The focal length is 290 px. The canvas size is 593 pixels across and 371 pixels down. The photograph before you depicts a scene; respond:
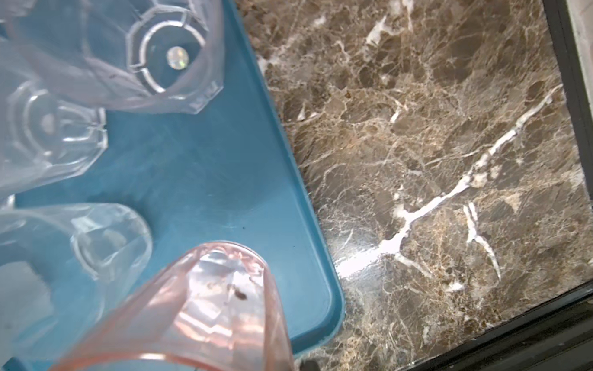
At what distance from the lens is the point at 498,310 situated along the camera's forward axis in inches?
9.80

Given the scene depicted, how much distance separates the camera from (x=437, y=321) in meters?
0.247

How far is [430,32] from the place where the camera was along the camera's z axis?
0.726 ft

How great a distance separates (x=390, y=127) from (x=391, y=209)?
0.194 ft

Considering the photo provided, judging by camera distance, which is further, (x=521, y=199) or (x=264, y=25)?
(x=521, y=199)

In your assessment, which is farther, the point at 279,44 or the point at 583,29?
the point at 583,29

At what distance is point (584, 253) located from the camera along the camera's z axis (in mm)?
247

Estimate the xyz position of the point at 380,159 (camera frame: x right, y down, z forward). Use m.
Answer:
(0.065, -0.018, 0.228)

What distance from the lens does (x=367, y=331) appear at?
0.799 ft

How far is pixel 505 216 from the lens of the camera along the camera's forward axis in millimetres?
240

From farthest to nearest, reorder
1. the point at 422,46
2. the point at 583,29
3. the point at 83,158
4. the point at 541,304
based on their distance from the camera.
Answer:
1. the point at 583,29
2. the point at 541,304
3. the point at 422,46
4. the point at 83,158

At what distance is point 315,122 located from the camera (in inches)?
8.78

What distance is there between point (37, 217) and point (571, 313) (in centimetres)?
40.5

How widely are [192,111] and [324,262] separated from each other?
5.64 inches

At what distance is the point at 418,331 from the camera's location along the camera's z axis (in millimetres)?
246

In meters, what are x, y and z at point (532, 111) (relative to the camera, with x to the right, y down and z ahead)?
(0.182, -0.052, 0.232)

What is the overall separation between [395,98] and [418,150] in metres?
0.041
